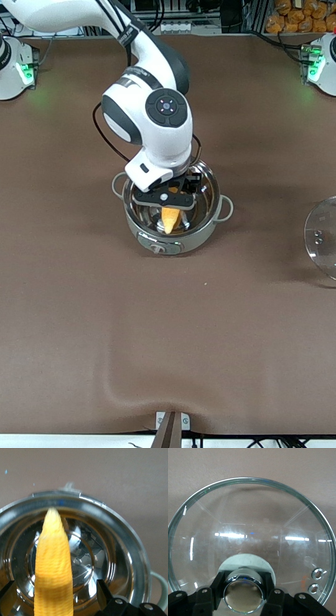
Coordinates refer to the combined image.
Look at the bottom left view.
* **the corn at x=53, y=563 in-plane end effector correction:** 0.7 cm to the left and 1.6 cm up
* **camera depth of the corn at x=53, y=563:** 18.2 cm
